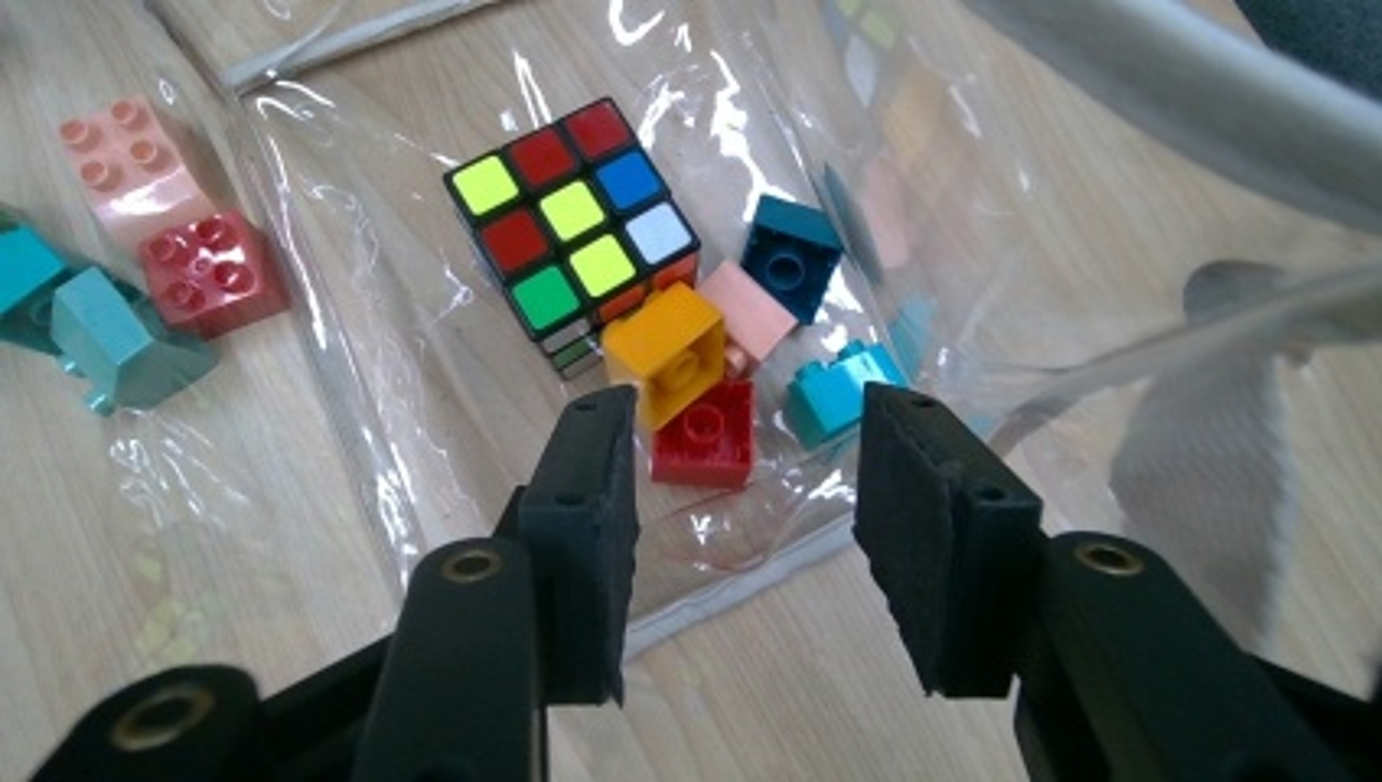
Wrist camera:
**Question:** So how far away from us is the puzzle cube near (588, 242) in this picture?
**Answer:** The camera is 7.9 inches from the puzzle cube near (588, 242).

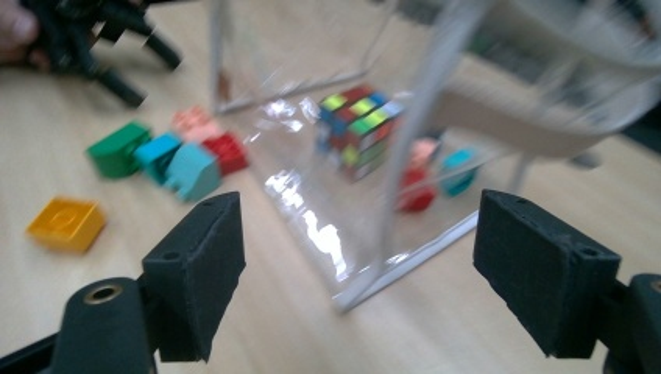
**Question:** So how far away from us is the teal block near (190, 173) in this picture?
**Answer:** The camera is 10.4 inches from the teal block near (190, 173).

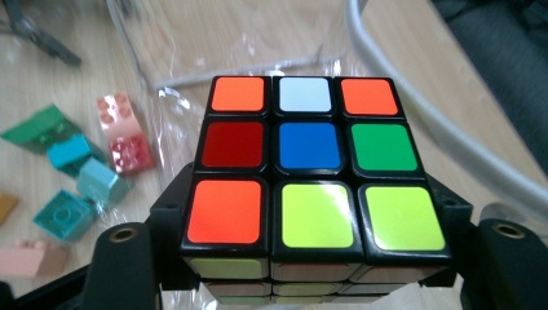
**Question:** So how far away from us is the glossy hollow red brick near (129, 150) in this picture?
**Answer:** The camera is 10.1 inches from the glossy hollow red brick near (129, 150).

